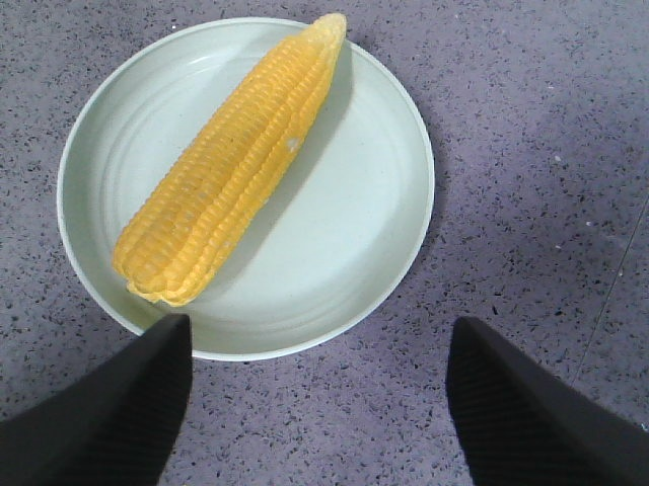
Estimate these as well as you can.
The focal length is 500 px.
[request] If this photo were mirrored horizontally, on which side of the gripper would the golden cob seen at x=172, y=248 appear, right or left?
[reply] right
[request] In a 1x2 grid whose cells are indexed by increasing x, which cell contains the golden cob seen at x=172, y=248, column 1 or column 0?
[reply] column 0
